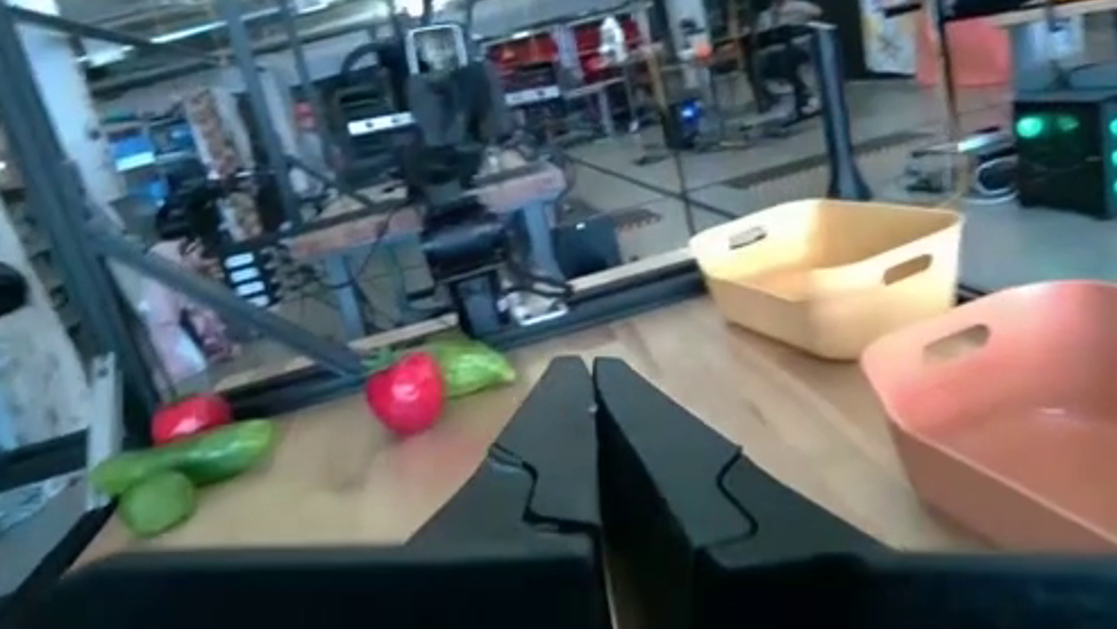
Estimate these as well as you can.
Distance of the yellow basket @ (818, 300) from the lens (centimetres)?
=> 52.1 centimetres.
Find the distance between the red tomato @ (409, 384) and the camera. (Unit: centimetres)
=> 61.5 centimetres.
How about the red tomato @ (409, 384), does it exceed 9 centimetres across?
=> No.
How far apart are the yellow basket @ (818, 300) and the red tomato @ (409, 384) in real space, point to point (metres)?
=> 0.326 metres.
